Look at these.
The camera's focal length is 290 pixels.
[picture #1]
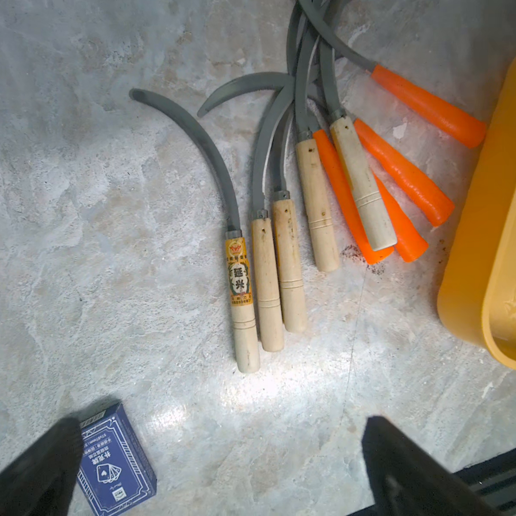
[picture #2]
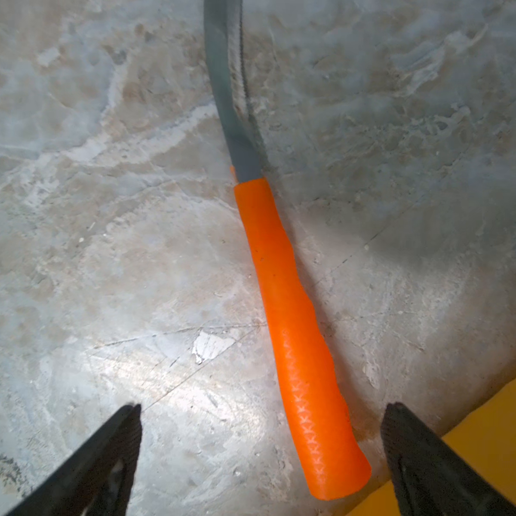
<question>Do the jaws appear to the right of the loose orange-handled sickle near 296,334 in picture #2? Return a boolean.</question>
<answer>False</answer>
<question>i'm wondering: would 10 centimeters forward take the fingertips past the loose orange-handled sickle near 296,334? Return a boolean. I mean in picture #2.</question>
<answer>True</answer>
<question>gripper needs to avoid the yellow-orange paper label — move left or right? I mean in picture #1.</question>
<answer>Left.</answer>
